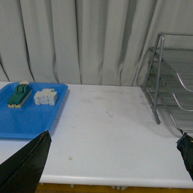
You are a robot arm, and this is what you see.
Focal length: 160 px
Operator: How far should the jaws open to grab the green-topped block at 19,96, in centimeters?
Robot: Approximately 5.4 cm.
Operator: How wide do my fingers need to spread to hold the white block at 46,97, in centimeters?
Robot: Approximately 8.2 cm.
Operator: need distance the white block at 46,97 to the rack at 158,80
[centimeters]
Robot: Approximately 39.9 cm.
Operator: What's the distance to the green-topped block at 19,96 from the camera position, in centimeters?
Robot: Approximately 59.1 cm.
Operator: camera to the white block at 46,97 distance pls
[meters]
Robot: Approximately 0.586 m.
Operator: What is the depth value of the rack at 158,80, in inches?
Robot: Approximately 20.7 in.
